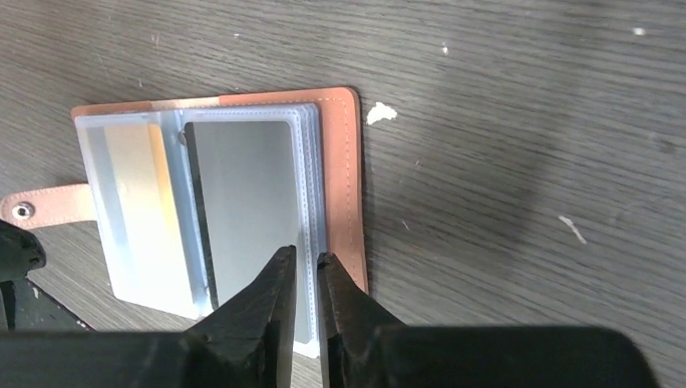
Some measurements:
deeper of pixel column 136, row 93 and pixel column 554, row 303	pixel column 136, row 93
deeper of pixel column 476, row 178 and pixel column 679, row 112	pixel column 476, row 178
deeper of pixel column 648, row 234 and pixel column 333, row 144	pixel column 333, row 144
pixel column 561, row 55 depth estimate	114mm
